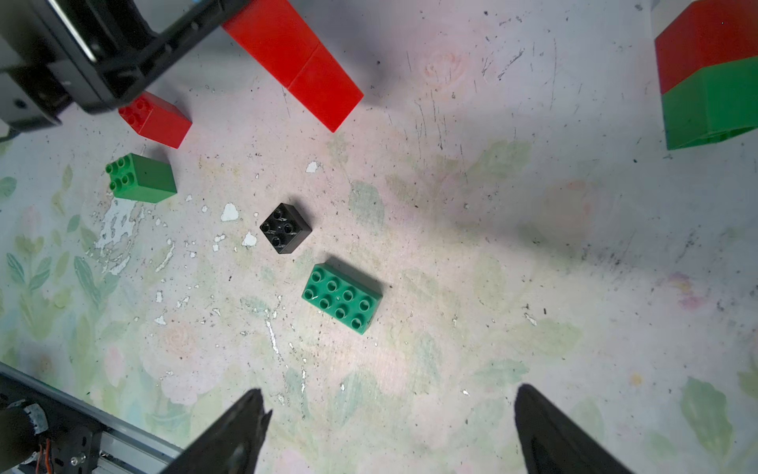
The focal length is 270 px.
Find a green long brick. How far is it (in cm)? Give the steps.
Pixel: (140, 176)
Opposite edges: (137, 200), (144, 157)
Size in pixels = √((144 - 137)² + (200 - 157)²) = 44 px
Real size ≈ 4.2 cm
Depth = focal length · real size / size in pixels = 270 · 4.2 / 44 = 25.8 cm
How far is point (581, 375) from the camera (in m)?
0.21
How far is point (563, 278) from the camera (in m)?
0.21
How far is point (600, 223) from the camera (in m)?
0.20
